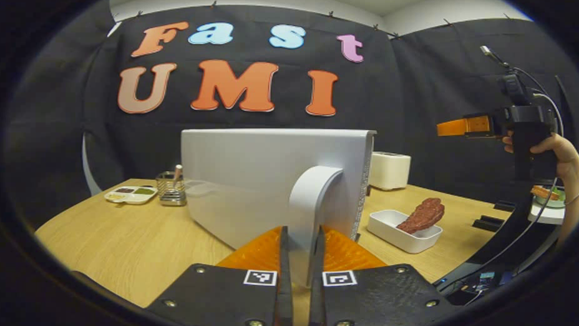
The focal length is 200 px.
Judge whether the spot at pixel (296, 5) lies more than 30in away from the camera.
Yes
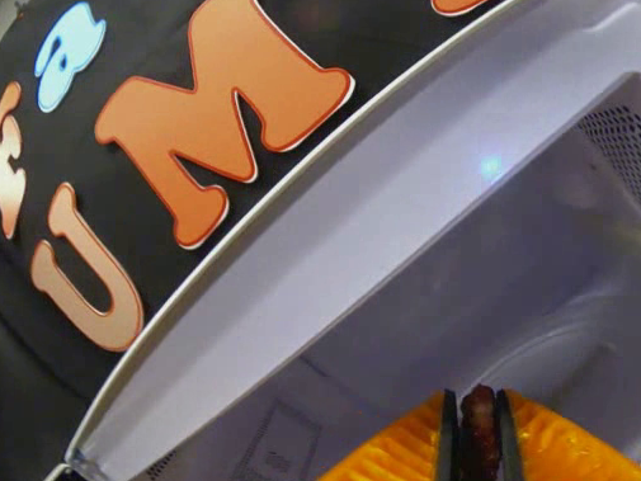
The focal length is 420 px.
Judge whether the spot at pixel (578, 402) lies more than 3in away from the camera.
Yes
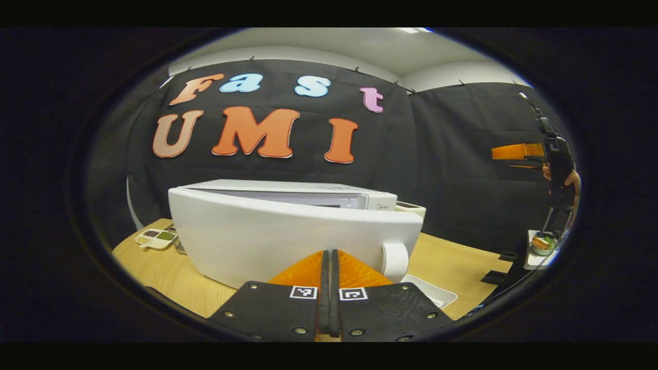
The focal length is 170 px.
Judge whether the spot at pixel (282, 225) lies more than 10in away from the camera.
No
